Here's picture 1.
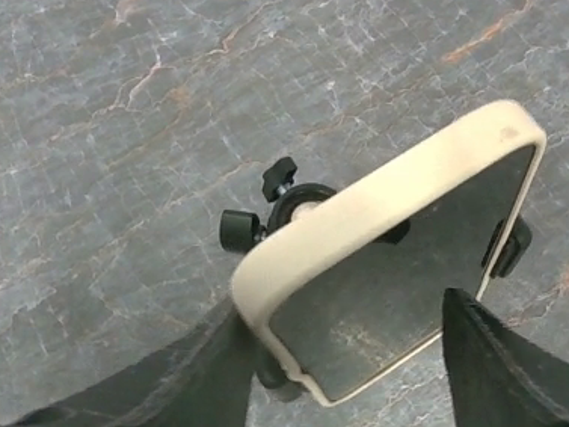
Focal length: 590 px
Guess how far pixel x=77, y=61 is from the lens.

Roughly 17.3 inches

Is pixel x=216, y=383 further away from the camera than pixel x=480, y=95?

No

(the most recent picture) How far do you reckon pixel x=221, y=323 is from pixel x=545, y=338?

Roughly 11.1 inches

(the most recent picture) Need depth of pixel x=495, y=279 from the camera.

Roughly 13.9 inches

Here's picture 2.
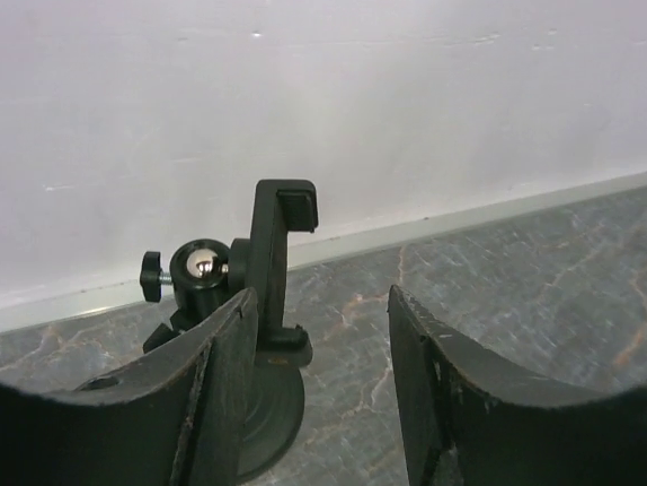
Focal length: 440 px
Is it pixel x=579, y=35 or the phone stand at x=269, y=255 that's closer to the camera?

The phone stand at x=269, y=255

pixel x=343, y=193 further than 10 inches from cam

Yes

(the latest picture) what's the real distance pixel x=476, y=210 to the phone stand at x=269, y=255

Roughly 14.6 inches

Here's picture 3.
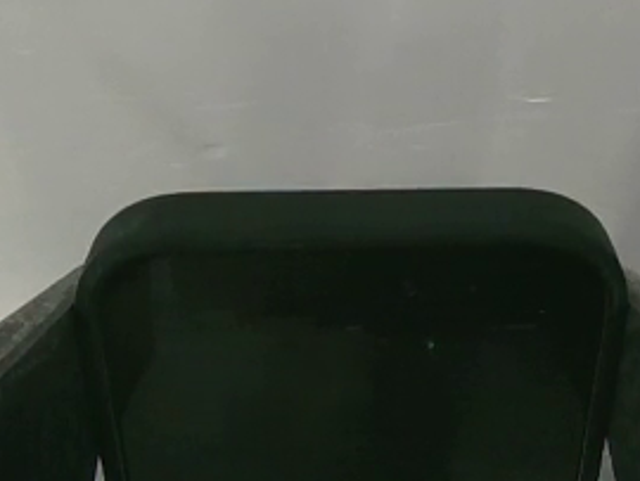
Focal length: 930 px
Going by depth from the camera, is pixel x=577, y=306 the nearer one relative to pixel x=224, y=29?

Yes

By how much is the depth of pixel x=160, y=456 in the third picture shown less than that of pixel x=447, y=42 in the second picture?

6.8 inches

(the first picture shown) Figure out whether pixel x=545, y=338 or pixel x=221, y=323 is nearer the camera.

Pixel x=221, y=323

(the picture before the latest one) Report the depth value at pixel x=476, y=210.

Roughly 19.1 inches

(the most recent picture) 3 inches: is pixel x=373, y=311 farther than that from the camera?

Yes

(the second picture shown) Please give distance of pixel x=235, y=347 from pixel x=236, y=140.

Roughly 9.1 inches

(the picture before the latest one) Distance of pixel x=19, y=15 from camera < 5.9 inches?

No

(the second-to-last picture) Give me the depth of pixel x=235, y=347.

Roughly 4.3 inches

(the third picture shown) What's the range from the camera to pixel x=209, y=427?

Roughly 5.4 inches

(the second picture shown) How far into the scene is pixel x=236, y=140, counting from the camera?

Roughly 12.4 inches

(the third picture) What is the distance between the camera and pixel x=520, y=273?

Roughly 4.8 inches

